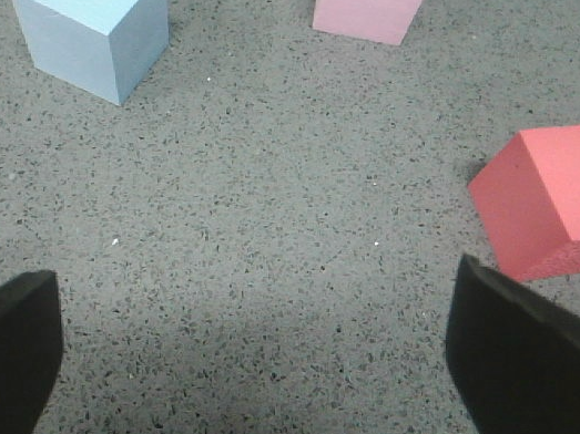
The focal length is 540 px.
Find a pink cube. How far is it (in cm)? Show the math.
Position in the image: (540, 194)
Edges: (536, 128), (551, 276)
Apparent size = sqrt((551 - 536)**2 + (276 - 128)**2) = 149 px
Actual size ~ 8.1 cm
Depth = focal length * actual size / apparent size = 540 * 8.1 / 149 = 29.4 cm
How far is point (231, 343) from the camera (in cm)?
26.7
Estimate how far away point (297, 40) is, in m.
0.37
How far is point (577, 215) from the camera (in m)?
0.26
